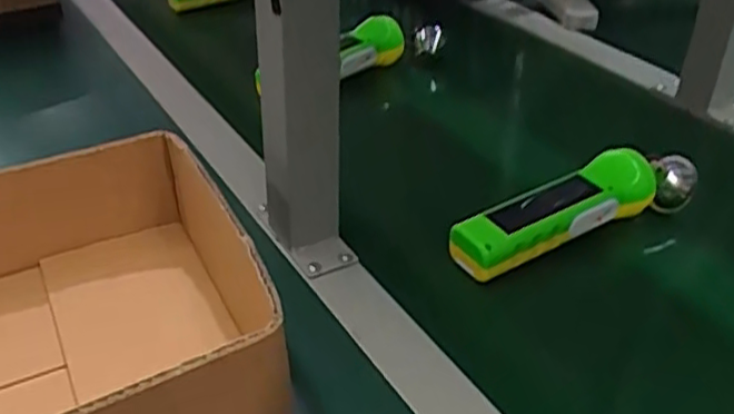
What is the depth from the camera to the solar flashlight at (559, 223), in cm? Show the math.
Edge pixels: (448, 252), (692, 161)
True span parallel to the image plane: about 19.3 cm
Span in pixels = sqrt((692 - 448)^2 + (252 - 161)^2) = 260 px
Focal length: about 770 px
Distance from the camera = focal length * true span / span in pixels = 770 * 19.3 / 260 = 57.2 cm
